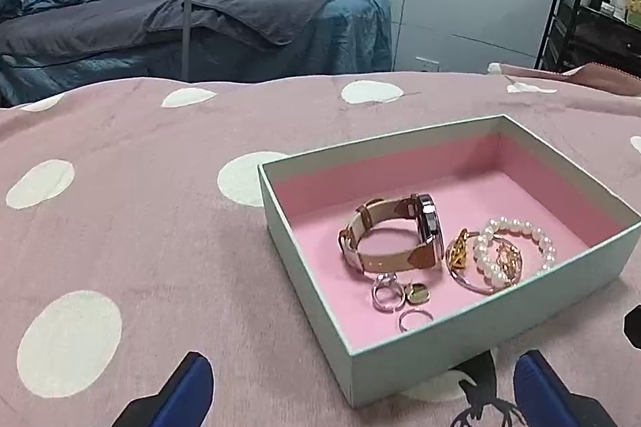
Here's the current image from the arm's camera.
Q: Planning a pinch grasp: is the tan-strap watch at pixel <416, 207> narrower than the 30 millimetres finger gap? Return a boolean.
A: False
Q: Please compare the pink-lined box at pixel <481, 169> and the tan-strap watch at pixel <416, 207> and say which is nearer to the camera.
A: tan-strap watch
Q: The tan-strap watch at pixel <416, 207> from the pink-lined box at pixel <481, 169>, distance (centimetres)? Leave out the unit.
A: 11.1
